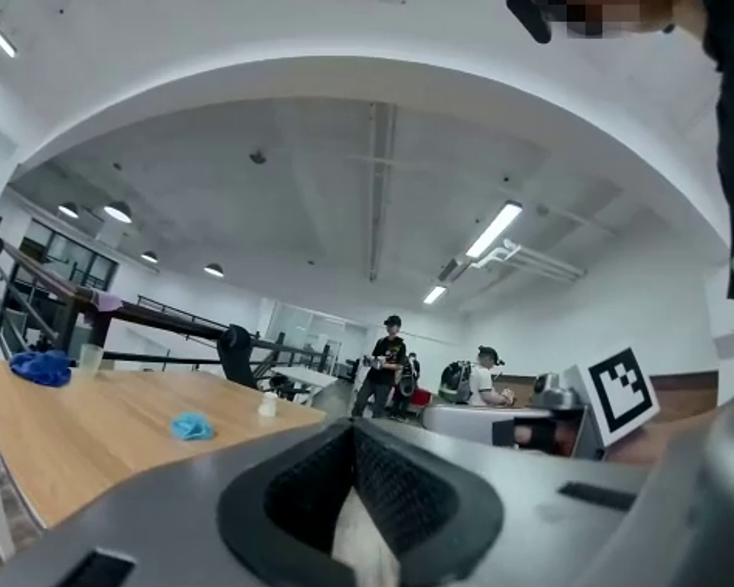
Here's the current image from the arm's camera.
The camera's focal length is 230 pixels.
Operator: Which is more close to camera, the point at column 429, row 115 or the point at column 361, row 226?
Robot: the point at column 429, row 115
Operator: what is distance of the point at column 502, row 161 to the camera
Robot: 2.19 meters
Operator: State how much farther from the camera the point at column 459, row 377 is than the point at column 202, row 332.
Robot: 0.89 meters
Operator: Report the depth value at the point at column 435, row 206.
Robot: 3.17 meters
